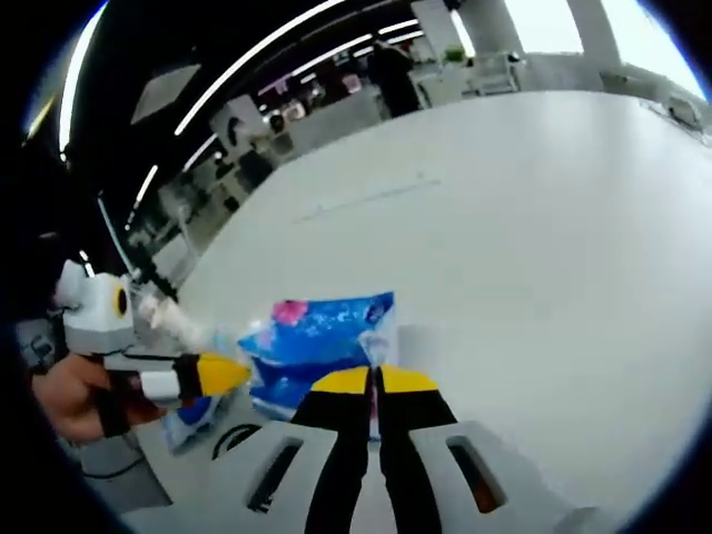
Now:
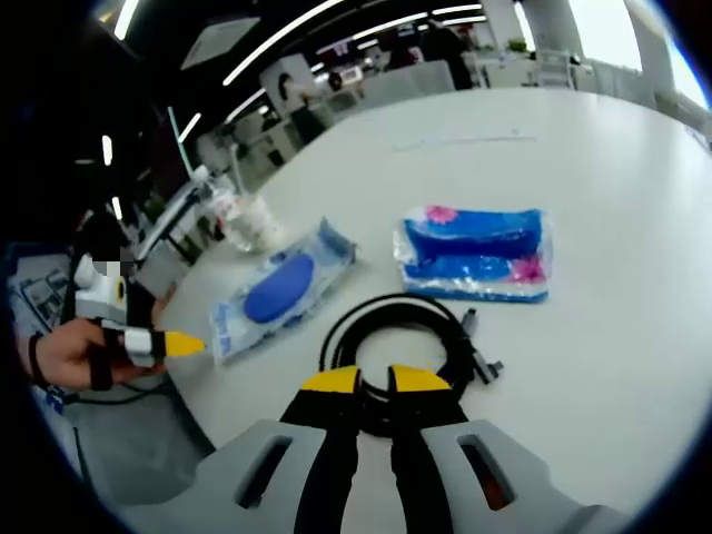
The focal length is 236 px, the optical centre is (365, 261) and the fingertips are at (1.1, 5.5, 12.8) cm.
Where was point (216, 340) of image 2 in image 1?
[163, 435]
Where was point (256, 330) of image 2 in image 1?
[185, 430]
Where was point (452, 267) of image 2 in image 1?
[289, 390]
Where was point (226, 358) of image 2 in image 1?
[171, 450]
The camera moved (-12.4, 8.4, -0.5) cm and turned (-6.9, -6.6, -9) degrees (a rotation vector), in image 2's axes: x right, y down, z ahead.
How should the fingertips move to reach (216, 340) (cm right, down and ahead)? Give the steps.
In image 1: (163, 435)
Lens distortion: too large to triangulate
Depth ~ 23.1 cm
Right of the camera ~ -18.0 cm
Down from the camera ~ 9.6 cm
Offset = (right, down, depth) - fingertips = (-18.0, 9.6, 23.1) - (1.1, 5.5, 12.8) = (-19.1, 4.1, 10.3) cm
Is that point where the fingertips would close? no
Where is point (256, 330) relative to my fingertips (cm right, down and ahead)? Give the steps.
In image 1: (185, 430)
Lens distortion: too large to triangulate
Depth ~ 23.5 cm
Right of the camera ~ -12.2 cm
Down from the camera ~ 7.8 cm
Offset = (right, down, depth) - fingertips = (-12.2, 7.8, 23.5) - (1.1, 5.5, 12.8) = (-13.3, 2.3, 10.7) cm
Is that point where the fingertips would close? no
